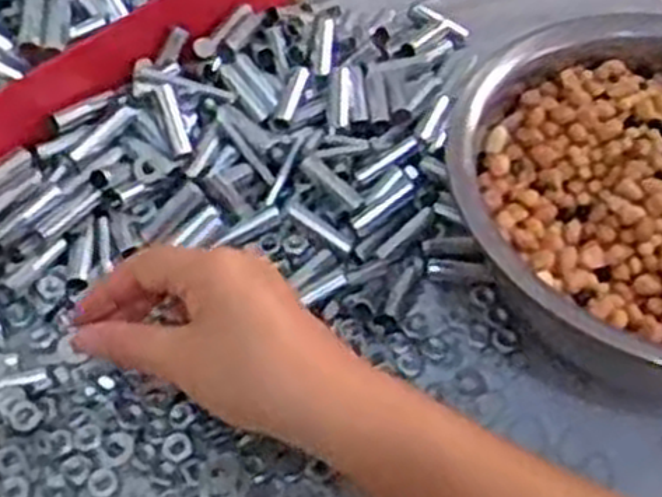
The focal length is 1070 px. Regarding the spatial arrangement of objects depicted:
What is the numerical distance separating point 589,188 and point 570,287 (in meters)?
0.066

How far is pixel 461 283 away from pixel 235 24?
19.9 centimetres

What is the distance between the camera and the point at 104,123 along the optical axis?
569 millimetres

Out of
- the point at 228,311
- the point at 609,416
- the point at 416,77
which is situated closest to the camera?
the point at 228,311

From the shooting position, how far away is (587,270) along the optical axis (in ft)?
1.625

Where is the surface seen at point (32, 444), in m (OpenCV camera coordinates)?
(-0.131, 0.086, 0.482)

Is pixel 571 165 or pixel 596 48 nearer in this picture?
pixel 571 165

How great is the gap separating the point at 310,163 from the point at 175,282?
145mm

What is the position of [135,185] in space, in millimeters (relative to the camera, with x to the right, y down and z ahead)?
(-101, -33, 558)

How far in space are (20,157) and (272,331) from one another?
0.191m

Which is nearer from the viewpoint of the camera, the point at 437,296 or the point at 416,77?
the point at 437,296

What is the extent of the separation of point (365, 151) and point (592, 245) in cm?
13.7

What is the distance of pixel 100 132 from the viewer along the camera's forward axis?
56.8cm

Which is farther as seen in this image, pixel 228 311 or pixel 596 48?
pixel 596 48

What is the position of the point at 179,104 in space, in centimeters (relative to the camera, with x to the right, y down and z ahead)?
(-8.1, -7.8, 58.3)

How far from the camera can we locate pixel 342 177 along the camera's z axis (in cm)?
57.3

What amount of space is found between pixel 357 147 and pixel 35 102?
0.546 ft

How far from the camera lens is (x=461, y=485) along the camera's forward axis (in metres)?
0.413

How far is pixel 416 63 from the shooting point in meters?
0.625

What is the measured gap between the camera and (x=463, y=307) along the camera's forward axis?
1.782 ft

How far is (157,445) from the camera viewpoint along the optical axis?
48.5 centimetres

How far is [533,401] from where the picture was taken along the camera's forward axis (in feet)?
1.675

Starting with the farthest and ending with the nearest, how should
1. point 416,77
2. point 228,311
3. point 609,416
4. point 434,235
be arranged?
point 416,77
point 434,235
point 609,416
point 228,311
